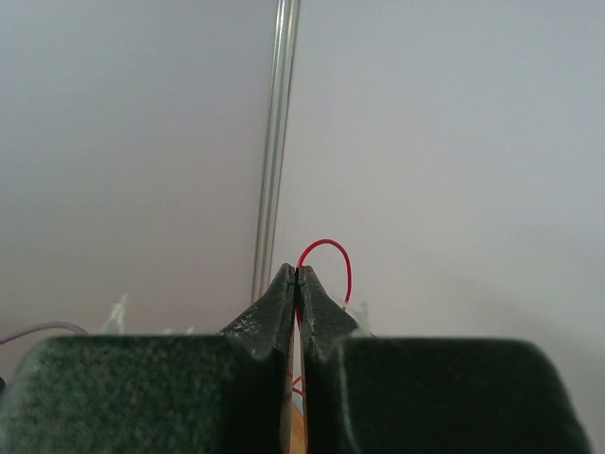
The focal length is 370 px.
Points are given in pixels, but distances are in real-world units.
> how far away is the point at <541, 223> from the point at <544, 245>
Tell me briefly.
About 2.1 centimeters.
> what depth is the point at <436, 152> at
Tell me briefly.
Approximately 44.9 centimeters.
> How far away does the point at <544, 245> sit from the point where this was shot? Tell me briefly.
35.0 centimeters or so.
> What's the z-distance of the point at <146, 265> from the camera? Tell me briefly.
Around 75.7 centimeters.
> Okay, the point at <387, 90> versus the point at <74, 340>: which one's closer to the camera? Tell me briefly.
Pretty sure it's the point at <74, 340>.
